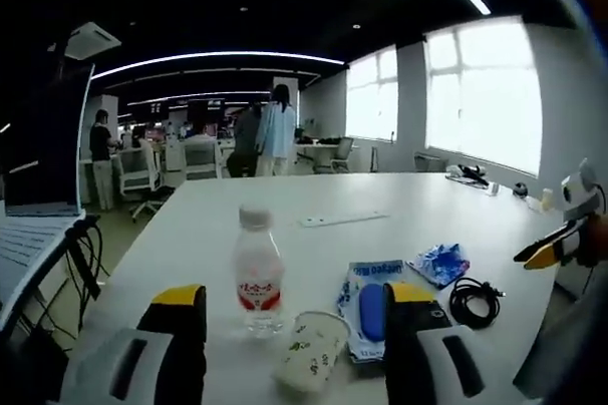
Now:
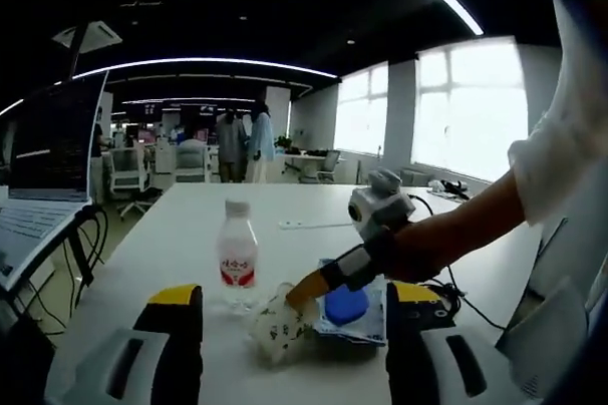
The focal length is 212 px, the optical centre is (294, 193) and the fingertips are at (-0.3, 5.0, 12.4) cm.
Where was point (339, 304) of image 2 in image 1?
[375, 317]
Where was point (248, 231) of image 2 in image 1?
[270, 243]
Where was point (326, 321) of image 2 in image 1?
[364, 340]
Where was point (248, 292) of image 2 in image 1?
[272, 313]
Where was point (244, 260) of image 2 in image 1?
[267, 282]
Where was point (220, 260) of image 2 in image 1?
[237, 282]
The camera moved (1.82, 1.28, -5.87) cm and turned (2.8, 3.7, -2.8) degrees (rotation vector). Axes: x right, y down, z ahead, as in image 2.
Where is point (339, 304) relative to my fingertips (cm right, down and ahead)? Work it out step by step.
Same point in image 1: (375, 317)
Lens distortion: too large to triangulate
Estimated depth ≈ 30.0 cm
Right of the camera ≈ 7.2 cm
Down from the camera ≈ 17.7 cm
Offset = (right, down, depth) − fingertips = (7.2, 17.7, 30.0) − (-0.3, 5.0, 12.4) = (7.5, 12.7, 17.6) cm
Is that point where the fingertips would close? no
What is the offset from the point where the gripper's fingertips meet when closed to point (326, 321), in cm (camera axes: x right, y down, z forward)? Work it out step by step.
Same point in image 1: (364, 340)
Lens distortion: too large to triangulate
Estimated depth ≈ 26.6 cm
Right of the camera ≈ 4.6 cm
Down from the camera ≈ 18.7 cm
Offset = (right, down, depth) − fingertips = (4.6, 18.7, 26.6) − (-0.3, 5.0, 12.4) = (4.9, 13.7, 14.2) cm
Is that point where the fingertips would close? no
